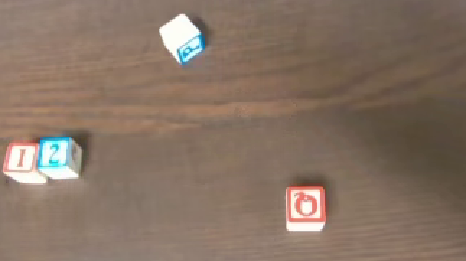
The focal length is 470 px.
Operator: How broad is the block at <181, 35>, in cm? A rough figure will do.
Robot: 3
